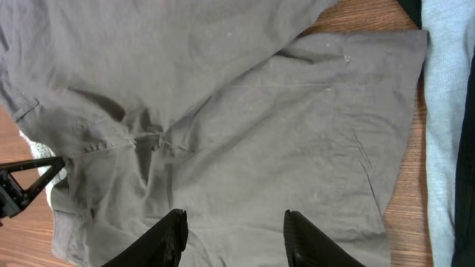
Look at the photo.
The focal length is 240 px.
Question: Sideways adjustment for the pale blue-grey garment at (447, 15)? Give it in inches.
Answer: Right by 6.0 in.

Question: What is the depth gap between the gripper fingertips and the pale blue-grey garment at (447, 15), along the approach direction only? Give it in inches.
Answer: 4.8 in.

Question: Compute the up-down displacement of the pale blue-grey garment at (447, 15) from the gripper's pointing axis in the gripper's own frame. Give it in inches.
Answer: Up by 3.0 in.

